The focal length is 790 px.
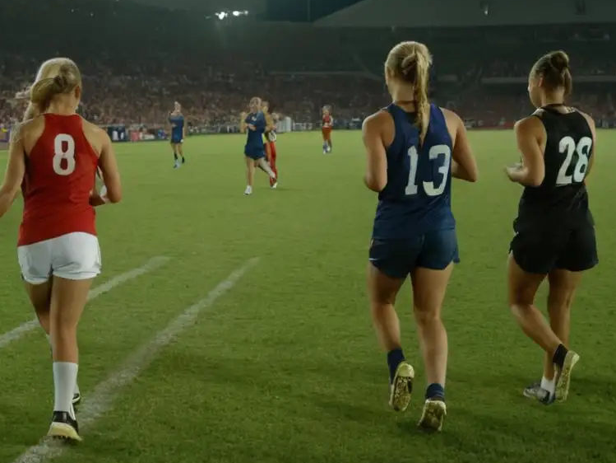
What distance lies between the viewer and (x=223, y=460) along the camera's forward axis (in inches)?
156

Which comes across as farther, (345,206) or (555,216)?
(345,206)

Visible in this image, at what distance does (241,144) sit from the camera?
40785 millimetres

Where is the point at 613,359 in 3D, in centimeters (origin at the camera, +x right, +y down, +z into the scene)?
(216, 91, 587)

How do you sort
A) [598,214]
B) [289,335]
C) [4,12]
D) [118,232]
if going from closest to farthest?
[289,335] → [118,232] → [598,214] → [4,12]

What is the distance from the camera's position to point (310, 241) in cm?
1082

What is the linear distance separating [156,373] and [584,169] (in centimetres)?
299

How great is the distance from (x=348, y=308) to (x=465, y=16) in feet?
247

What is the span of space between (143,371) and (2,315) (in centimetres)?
206

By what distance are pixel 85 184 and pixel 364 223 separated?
8.76 meters

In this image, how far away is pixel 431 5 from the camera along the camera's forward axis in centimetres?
7880

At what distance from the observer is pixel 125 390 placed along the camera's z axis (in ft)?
16.4

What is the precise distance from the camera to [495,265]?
366 inches

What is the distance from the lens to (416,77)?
412 cm

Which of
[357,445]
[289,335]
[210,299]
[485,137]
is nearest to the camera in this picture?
[357,445]

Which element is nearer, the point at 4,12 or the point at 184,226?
the point at 184,226

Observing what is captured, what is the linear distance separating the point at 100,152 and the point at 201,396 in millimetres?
1659

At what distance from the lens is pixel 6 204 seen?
4.10 m

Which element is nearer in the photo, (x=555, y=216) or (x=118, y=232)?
(x=555, y=216)

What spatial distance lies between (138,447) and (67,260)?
1.04 metres

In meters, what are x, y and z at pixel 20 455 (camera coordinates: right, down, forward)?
(-1.47, 1.14, 3.95)

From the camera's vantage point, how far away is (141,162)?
27.3 metres

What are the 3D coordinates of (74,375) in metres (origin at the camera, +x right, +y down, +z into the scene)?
(-1.26, 0.78, 4.21)
